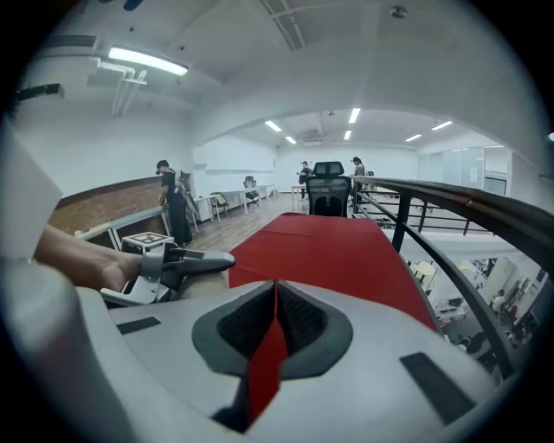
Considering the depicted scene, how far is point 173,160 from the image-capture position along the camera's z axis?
2490 millimetres

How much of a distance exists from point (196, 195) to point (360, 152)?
6713 mm

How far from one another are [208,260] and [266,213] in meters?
3.876

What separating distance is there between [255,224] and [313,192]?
1.930m

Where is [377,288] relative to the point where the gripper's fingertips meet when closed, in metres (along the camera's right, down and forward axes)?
(0.254, 0.120, 0.146)

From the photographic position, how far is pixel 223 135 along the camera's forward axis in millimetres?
2555

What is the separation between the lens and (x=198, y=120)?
2.486m

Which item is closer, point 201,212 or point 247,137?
point 201,212

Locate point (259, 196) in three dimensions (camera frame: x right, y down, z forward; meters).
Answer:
(-0.731, -0.864, 5.021)

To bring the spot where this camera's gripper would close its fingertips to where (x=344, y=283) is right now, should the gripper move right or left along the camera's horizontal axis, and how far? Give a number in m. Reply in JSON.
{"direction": "right", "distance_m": 0.177}

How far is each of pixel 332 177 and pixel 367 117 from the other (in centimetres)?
435.7

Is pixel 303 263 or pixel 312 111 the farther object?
pixel 312 111

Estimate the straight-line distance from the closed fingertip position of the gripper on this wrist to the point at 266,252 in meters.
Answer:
0.368

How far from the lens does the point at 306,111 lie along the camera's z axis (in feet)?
5.847

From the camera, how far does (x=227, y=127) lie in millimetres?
2294

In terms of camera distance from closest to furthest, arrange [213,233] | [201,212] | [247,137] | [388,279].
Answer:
[388,279] < [213,233] < [201,212] < [247,137]

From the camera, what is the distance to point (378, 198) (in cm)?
371.3

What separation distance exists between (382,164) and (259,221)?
19.973 feet

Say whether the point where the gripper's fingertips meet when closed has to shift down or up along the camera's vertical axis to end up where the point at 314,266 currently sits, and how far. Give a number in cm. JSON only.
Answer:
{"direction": "down", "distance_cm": 9.1}

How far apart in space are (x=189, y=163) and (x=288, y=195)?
492.1 centimetres

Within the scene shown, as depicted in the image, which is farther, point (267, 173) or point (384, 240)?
point (267, 173)

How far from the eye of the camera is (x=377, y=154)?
475.0 cm

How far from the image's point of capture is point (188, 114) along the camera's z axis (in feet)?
8.138

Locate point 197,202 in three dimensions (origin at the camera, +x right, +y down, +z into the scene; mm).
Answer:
(-2134, -426, 3138)

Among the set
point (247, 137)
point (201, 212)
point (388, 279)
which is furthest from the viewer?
point (247, 137)

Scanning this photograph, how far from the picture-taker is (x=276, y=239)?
0.555m

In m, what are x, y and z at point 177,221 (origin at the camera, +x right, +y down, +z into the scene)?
(-1.803, 0.055, 1.988)
